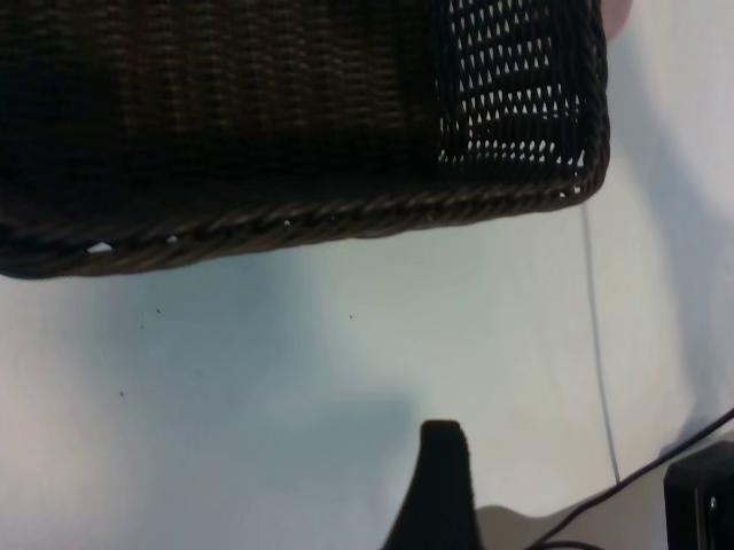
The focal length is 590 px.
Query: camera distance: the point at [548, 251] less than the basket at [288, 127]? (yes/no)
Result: no
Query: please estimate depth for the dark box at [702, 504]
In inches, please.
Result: 19.7 inches
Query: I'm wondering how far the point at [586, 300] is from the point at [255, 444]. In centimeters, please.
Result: 29.1 centimeters
